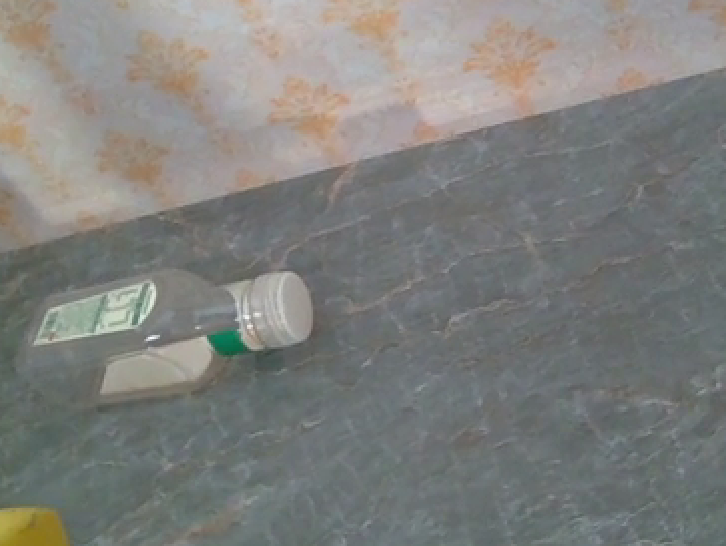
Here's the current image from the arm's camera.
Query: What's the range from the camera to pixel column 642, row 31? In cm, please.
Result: 46.4 cm from the camera.
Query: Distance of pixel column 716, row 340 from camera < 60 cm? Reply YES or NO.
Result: YES
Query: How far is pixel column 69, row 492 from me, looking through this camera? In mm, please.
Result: Pixel column 69, row 492 sits about 461 mm away.
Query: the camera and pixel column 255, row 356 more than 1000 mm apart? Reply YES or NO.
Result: NO
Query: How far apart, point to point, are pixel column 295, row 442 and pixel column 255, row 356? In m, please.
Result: Approximately 0.070 m.
